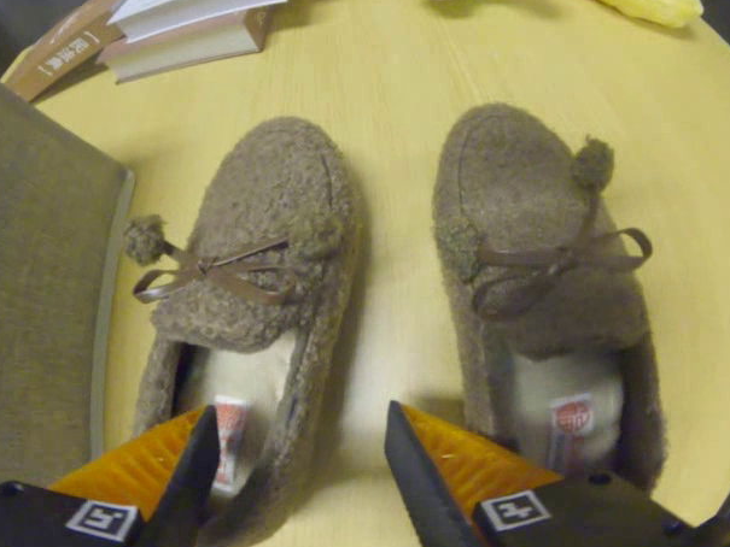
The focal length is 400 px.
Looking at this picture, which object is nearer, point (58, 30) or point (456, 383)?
point (456, 383)

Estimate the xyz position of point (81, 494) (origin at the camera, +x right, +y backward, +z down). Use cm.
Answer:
(-6.7, -6.5, 6.6)

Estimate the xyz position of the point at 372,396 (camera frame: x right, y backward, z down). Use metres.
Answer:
(0.005, -0.189, 0.070)

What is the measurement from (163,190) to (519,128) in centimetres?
23.3

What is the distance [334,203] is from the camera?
159 mm

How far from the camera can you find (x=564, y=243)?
5.02 inches

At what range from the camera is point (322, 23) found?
0.289 meters

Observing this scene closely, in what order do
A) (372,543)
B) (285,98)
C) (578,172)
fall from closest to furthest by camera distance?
(578,172)
(372,543)
(285,98)

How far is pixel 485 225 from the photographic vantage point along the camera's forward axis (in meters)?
0.142

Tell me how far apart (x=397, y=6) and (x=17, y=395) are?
1.474 ft

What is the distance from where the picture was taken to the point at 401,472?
0.123 m

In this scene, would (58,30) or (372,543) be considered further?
(58,30)

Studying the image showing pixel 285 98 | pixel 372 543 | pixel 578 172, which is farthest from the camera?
pixel 285 98

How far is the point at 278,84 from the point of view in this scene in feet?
0.877

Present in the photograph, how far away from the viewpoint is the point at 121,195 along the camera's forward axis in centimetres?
24.9

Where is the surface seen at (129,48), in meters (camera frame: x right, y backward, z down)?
(-0.213, -0.267, -0.248)

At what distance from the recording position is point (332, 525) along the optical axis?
0.549 feet

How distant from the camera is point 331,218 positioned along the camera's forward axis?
15.4cm

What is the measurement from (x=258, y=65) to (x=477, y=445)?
1.096ft

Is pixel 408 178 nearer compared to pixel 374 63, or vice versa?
pixel 408 178

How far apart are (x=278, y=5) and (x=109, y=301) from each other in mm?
366

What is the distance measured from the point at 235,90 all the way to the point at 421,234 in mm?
203

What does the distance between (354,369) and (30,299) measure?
0.185m
